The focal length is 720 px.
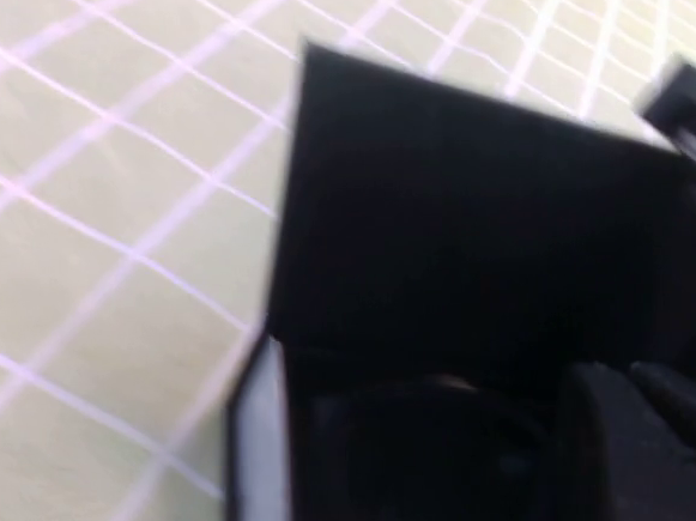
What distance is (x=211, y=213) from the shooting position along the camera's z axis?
236 mm

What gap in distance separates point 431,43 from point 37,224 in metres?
0.233

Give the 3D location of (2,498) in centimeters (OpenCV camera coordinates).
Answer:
(-7.5, 5.2, 15.7)

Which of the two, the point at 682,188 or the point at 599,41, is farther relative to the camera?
the point at 599,41

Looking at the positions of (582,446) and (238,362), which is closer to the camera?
(582,446)

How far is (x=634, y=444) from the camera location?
0.086 meters

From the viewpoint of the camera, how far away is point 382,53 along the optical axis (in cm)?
34.6

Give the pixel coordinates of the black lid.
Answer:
[478, 206]

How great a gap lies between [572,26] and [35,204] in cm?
35.8

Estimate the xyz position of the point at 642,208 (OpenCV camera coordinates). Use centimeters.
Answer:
(6.4, -1.1, 15.8)

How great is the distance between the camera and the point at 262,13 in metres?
0.329

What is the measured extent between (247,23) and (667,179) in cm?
21.5

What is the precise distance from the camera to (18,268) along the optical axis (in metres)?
0.195

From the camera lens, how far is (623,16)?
501 mm

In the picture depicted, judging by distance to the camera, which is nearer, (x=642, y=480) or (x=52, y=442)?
(x=642, y=480)

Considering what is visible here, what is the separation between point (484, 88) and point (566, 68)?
0.258ft

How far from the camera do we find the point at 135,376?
0.617ft

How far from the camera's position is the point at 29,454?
16.5 centimetres
